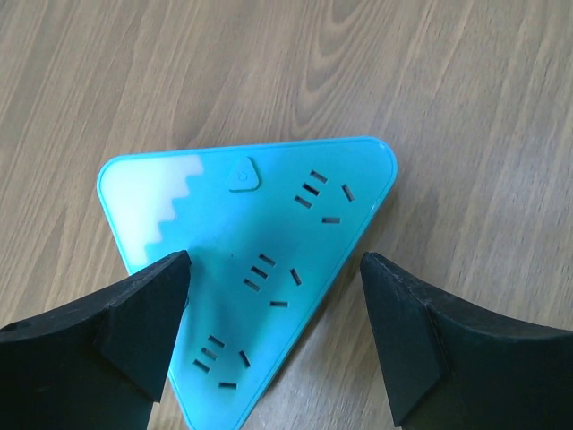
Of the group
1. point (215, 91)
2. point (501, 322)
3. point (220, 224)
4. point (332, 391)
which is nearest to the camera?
point (501, 322)

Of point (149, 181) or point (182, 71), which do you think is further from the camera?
point (182, 71)

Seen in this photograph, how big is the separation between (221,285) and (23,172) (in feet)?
0.631

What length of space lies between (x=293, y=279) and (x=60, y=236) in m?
0.171

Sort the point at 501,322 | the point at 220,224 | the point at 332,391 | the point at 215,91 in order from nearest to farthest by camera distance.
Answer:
the point at 501,322
the point at 220,224
the point at 332,391
the point at 215,91

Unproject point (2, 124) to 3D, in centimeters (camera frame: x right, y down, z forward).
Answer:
(-21.0, -7.0, 25.4)

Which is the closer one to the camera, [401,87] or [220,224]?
[220,224]

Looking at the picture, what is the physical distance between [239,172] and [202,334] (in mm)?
70

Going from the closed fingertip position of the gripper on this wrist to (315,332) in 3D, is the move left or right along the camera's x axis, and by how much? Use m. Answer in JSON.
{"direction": "right", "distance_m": 0.019}

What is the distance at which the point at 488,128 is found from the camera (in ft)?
0.546

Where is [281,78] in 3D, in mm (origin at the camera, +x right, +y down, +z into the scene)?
(-4, -81, 199)

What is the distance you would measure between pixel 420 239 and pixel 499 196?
0.040 meters

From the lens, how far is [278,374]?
17.6 centimetres

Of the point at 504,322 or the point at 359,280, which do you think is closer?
the point at 504,322

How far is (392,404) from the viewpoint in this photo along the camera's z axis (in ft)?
0.356

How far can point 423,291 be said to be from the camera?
0.098 metres

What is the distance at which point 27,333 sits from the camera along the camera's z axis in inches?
2.60

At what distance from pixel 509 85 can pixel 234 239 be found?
0.149 meters

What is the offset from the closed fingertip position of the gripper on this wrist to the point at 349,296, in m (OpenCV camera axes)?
(0.036, 0.021, 0.023)

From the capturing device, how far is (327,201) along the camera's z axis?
5.71 inches

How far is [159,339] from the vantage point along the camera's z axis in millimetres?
115

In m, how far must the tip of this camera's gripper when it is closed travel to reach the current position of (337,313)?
0.048

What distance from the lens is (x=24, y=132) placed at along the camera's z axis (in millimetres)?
247

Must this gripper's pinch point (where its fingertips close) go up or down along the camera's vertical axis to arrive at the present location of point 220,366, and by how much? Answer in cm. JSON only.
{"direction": "down", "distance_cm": 4.5}

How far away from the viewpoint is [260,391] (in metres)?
0.145

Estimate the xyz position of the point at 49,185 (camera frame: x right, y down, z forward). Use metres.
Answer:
(-0.161, -0.023, 0.233)

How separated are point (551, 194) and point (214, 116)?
0.177 m
